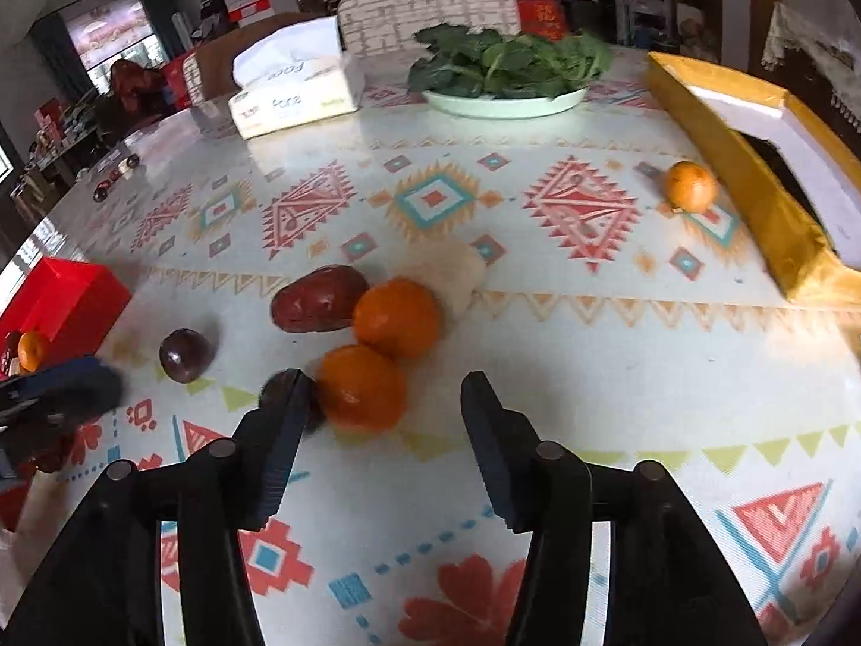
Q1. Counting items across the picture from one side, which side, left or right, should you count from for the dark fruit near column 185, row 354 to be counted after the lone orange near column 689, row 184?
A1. right

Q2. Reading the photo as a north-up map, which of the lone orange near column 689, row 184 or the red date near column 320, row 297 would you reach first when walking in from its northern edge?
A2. the lone orange

